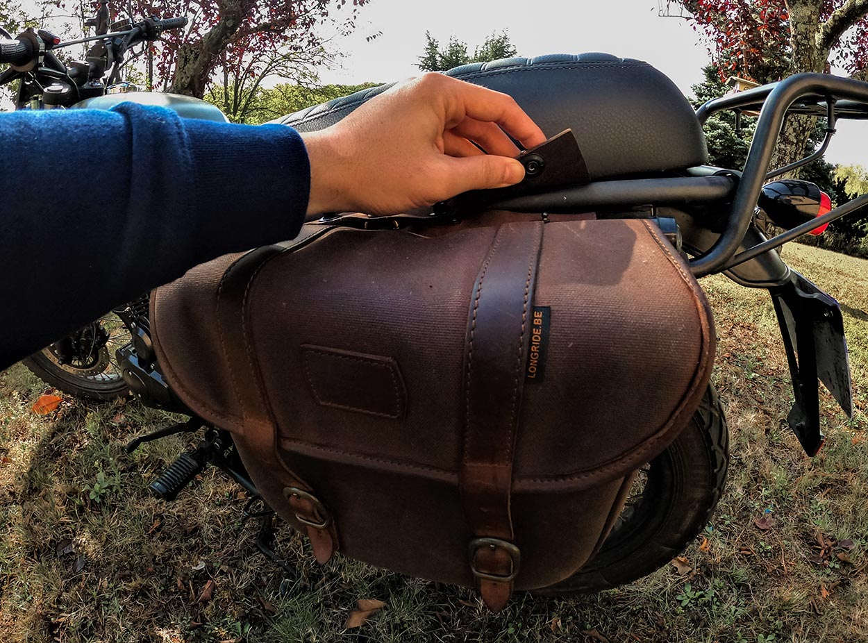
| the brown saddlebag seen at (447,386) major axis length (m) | 0.392 |
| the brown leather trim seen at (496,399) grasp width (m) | 0.036 |
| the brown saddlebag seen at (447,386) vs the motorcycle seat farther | motorcycle seat |
